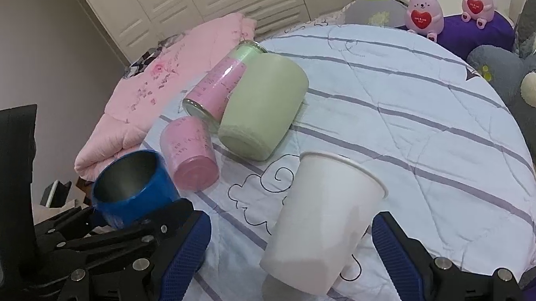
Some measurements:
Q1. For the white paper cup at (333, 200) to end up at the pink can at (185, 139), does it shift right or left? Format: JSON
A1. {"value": "left"}

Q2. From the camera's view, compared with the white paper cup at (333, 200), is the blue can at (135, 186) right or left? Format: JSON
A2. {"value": "left"}

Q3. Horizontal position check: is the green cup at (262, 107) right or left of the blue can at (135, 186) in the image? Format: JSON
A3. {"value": "right"}

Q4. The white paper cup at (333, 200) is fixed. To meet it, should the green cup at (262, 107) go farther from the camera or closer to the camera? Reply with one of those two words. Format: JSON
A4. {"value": "closer"}

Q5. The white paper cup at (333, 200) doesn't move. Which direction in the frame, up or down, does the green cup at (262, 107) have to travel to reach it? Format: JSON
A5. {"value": "down"}

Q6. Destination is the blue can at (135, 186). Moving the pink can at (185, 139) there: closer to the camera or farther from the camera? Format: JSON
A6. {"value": "closer"}

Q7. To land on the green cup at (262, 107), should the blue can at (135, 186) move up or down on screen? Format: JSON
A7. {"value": "up"}

